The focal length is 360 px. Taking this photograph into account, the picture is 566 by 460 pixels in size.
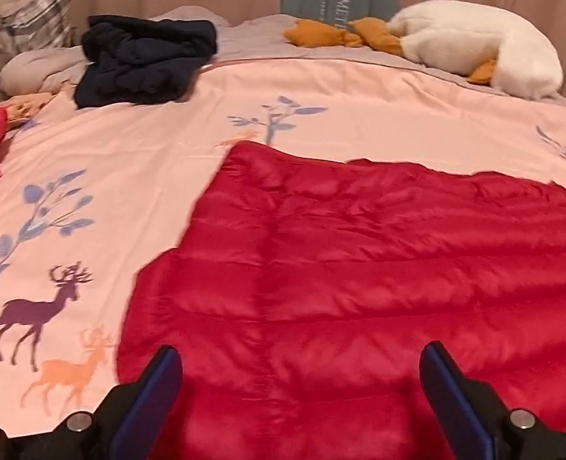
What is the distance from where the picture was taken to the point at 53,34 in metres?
0.888

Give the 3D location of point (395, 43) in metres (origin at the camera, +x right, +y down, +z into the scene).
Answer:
(0.272, -0.472, 0.775)

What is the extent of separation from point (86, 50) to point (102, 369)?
736 mm

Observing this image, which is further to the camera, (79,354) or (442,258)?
(79,354)

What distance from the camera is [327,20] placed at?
1.253m

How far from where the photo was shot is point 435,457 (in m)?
0.104

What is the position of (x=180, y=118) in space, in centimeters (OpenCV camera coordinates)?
(-17.2, -18.7, 56.2)

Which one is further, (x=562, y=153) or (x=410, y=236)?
(x=562, y=153)

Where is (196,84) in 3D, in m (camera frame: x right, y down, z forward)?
(-0.177, -0.298, 0.673)

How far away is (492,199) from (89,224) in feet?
1.208

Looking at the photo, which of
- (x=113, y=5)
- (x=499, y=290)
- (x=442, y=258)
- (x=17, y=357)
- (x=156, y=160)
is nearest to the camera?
(x=499, y=290)

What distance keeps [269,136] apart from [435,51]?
1.850 ft

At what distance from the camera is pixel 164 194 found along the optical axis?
37.1 cm

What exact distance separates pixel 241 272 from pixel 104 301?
0.141 meters

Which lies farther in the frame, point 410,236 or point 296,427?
point 410,236

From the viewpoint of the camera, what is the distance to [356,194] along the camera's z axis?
0.234 m

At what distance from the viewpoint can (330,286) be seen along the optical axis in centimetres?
16.1

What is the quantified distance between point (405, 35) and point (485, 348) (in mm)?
876

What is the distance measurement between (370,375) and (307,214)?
11.5 cm

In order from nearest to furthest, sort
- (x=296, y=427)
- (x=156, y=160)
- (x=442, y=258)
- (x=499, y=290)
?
(x=296, y=427), (x=499, y=290), (x=442, y=258), (x=156, y=160)

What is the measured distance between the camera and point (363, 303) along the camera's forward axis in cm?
15.2

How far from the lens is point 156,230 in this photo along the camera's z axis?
32.0cm

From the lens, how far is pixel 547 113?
2.126 ft
